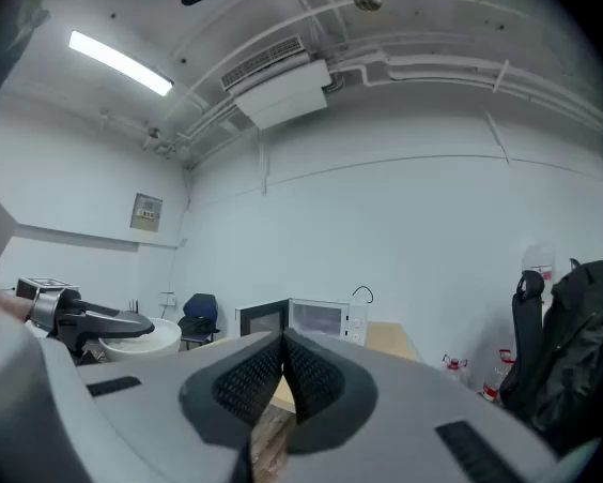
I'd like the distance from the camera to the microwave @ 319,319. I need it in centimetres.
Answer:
about 81.1 centimetres
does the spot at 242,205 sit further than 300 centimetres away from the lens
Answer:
nope
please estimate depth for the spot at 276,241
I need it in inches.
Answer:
about 62.6 inches
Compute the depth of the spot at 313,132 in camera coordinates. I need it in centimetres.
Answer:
about 165.1 centimetres
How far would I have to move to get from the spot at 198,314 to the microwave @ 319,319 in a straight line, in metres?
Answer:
about 1.448 metres
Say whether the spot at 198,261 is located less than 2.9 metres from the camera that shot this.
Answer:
yep
